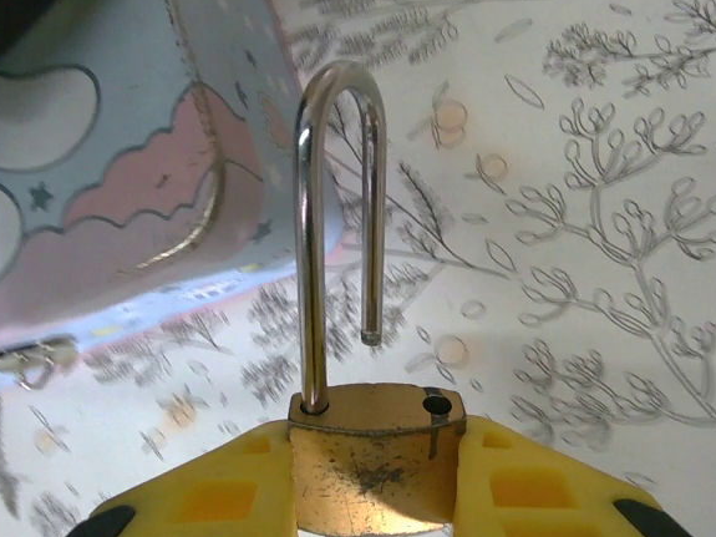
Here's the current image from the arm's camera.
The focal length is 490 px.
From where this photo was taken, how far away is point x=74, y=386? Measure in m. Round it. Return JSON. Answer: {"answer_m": 0.18}
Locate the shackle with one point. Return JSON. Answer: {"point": [311, 213]}
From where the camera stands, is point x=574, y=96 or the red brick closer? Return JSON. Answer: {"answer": null}
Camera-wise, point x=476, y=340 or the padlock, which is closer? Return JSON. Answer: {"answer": "padlock"}
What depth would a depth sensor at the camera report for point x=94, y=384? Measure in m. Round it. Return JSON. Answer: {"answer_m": 0.18}
